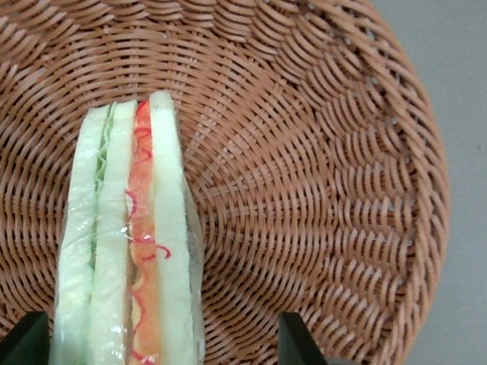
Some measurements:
[request] From the wrist camera, does the basket weave located at (325, 147) show up left or right of the gripper?
[reply] Right
[request] Could you work out how far sideways the hand must move to line up with the sandwich located at (127, 250)?
[reply] Left: 1.4 cm
[request] Figure out if the end effector must move up or down in its own image frame to point at the sandwich located at (127, 250).
[reply] Up
